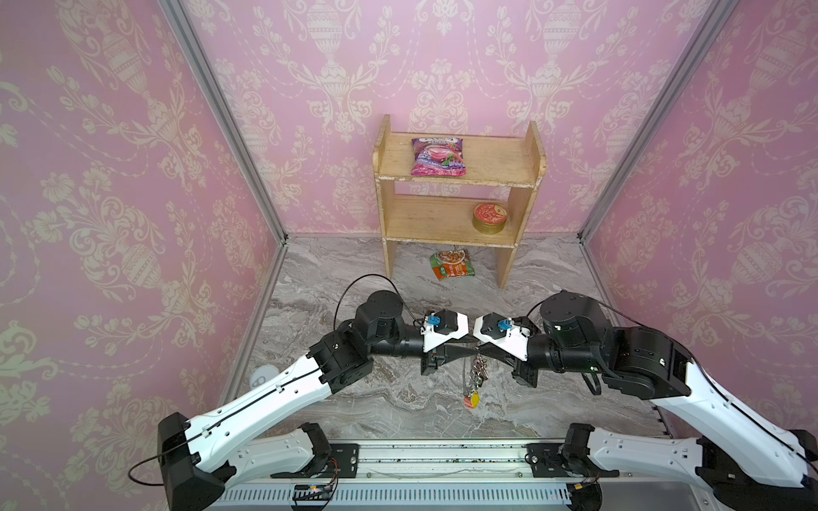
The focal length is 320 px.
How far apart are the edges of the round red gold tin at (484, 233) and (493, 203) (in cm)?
10.1
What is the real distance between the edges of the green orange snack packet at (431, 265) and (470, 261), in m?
0.137
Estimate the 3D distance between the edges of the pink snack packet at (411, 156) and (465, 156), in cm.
13.7
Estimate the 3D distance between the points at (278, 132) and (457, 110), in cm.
53.7
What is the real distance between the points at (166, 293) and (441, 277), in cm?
75.4
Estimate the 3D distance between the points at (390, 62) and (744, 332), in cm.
101.6
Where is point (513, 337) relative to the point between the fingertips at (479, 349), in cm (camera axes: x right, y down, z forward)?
2.8, -5.0, -11.4
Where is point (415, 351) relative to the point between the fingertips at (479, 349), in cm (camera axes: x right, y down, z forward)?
-11.9, -1.2, -5.3
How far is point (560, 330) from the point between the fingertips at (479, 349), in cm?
19.9
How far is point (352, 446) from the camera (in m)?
0.766
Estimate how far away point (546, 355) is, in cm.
47.4
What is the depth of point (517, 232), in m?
0.877
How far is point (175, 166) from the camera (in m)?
0.739
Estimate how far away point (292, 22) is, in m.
0.750
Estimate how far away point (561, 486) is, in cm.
71.7
